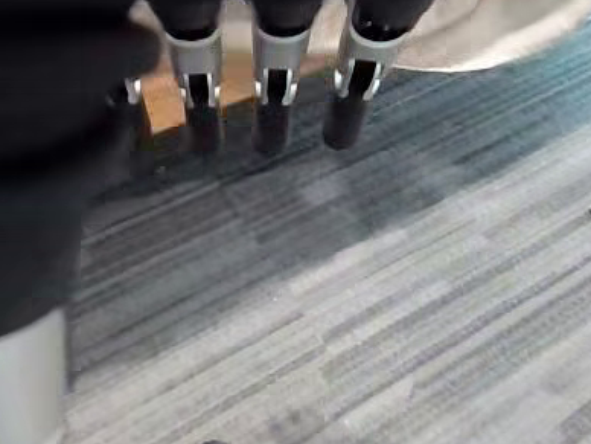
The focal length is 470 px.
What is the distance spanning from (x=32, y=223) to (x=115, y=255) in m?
0.645

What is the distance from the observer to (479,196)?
0.796 meters

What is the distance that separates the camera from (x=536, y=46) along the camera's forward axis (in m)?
0.534

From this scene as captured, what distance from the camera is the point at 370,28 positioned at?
131 millimetres

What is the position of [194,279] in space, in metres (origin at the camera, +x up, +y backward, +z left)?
(-0.082, -0.660, 0.143)

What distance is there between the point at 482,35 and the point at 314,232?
33.6cm

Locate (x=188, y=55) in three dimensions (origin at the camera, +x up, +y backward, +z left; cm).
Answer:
(5.2, -15.3, 3.4)

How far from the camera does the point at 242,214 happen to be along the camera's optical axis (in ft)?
2.377

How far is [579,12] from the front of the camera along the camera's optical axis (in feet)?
1.716

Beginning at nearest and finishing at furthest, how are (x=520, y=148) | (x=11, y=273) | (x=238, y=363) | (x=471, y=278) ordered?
(x=11, y=273) → (x=238, y=363) → (x=471, y=278) → (x=520, y=148)

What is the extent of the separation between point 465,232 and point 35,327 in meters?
0.747

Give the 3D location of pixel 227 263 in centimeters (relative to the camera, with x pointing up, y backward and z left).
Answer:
(-6.0, -67.9, 9.8)

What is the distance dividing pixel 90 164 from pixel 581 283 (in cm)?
81.5

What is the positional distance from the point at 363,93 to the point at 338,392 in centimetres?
52.2

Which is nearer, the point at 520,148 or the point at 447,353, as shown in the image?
the point at 447,353

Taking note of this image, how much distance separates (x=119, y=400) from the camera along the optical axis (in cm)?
56.9

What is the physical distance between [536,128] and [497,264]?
0.300 metres

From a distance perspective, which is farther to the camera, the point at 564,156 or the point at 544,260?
the point at 564,156

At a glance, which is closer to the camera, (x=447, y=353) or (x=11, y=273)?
(x=11, y=273)

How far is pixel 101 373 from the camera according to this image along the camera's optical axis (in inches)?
22.92

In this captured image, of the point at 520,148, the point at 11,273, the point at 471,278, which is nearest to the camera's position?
the point at 11,273

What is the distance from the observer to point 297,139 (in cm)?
81.1

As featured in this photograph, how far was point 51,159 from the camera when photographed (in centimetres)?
6.2
